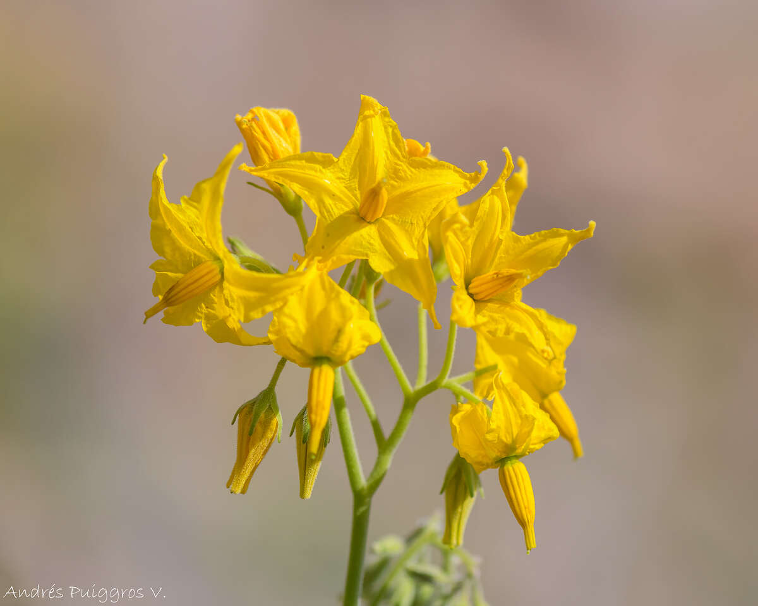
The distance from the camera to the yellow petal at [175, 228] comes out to 4 inches.
